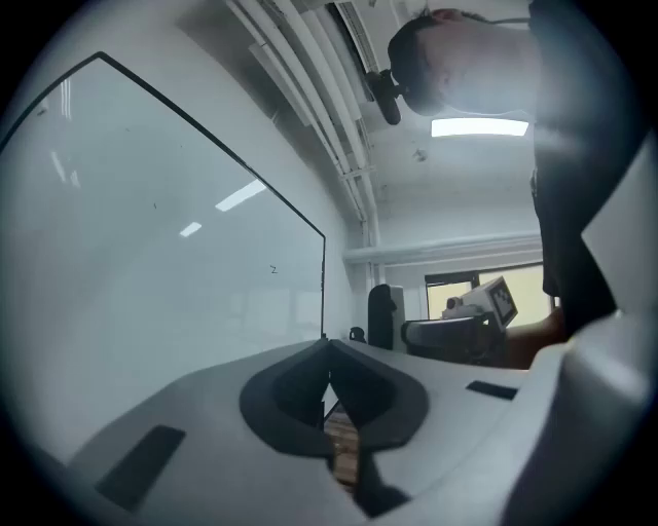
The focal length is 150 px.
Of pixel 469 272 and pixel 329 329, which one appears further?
pixel 469 272

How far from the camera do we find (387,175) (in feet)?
7.821

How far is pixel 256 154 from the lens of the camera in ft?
2.771

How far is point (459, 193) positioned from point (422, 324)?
3470mm

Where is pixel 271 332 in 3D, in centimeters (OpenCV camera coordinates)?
(-20.1, 24.2, 49.7)

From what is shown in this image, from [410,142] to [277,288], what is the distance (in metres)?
2.595

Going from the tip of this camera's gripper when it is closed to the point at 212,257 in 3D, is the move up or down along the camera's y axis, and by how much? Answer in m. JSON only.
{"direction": "up", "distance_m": 0.068}

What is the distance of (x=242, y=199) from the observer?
0.433 m

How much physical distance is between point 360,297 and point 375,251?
80.1 cm

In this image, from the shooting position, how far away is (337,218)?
88.87 inches

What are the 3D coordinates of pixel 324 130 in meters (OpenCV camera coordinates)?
(-0.051, -1.289, 1.237)

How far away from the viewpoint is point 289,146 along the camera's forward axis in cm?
121.3

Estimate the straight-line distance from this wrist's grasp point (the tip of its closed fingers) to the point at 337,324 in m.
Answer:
1.851

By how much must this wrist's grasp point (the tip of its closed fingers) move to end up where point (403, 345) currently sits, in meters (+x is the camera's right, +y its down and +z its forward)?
(0.081, 0.046, 0.054)

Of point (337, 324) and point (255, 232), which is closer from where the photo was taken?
point (255, 232)

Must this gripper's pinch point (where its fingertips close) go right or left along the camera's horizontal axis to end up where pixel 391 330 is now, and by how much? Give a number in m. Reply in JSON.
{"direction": "right", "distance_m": 0.064}

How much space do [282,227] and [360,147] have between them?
1.452 m

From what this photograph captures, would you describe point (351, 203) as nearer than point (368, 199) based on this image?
No

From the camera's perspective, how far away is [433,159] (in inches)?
76.51

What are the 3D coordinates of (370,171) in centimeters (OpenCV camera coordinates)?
(48.4, -109.3, 164.4)

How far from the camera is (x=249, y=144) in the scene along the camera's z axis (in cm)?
78.2

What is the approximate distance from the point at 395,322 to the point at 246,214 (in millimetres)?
497

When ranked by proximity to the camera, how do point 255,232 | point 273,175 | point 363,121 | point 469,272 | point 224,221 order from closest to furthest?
point 224,221
point 255,232
point 273,175
point 363,121
point 469,272

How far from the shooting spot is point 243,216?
0.438 meters

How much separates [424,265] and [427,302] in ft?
1.990

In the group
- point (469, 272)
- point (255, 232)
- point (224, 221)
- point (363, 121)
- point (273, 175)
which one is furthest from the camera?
point (469, 272)

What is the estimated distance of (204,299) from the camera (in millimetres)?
307
